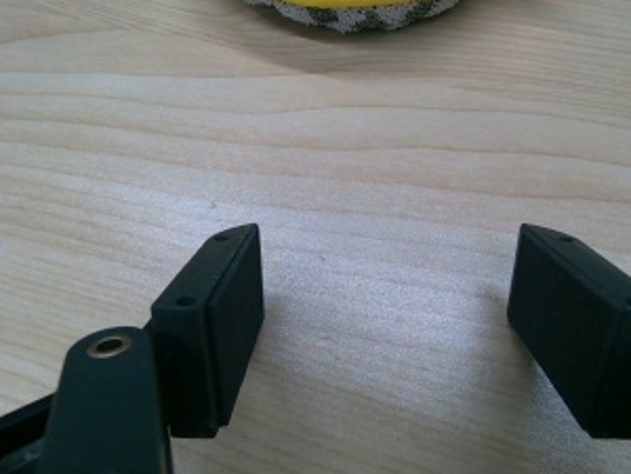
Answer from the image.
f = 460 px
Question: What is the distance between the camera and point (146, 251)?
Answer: 122 mm

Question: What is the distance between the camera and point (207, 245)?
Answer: 87 mm

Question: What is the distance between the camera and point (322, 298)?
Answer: 112 mm

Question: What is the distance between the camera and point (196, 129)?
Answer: 141 mm

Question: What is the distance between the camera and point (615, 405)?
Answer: 65 mm

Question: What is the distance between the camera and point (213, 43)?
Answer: 160 mm

